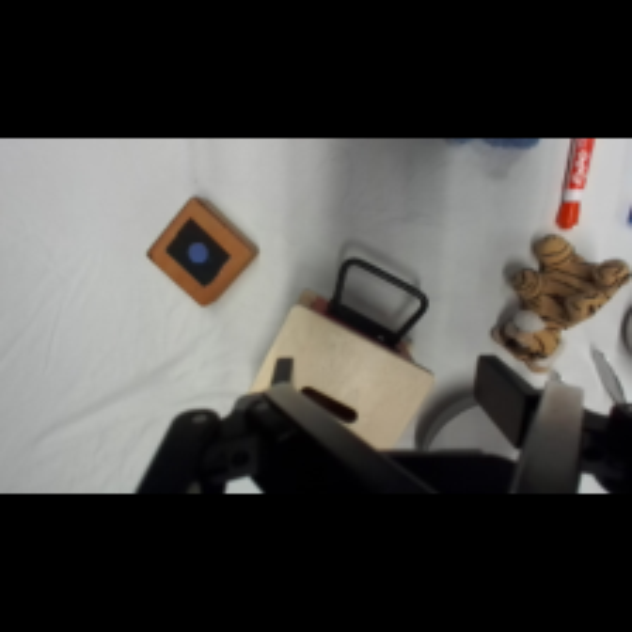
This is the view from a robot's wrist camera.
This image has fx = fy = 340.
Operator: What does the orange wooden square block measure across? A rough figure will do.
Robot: Maybe 9 centimetres.
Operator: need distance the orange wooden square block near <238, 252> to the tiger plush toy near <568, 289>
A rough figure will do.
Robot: I'd say 36 centimetres.
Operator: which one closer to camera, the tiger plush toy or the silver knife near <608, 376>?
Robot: the tiger plush toy
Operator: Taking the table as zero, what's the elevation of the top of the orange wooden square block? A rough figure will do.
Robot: It reaches 4 centimetres.
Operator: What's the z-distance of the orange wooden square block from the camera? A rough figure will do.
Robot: The camera is 38 centimetres from the orange wooden square block.
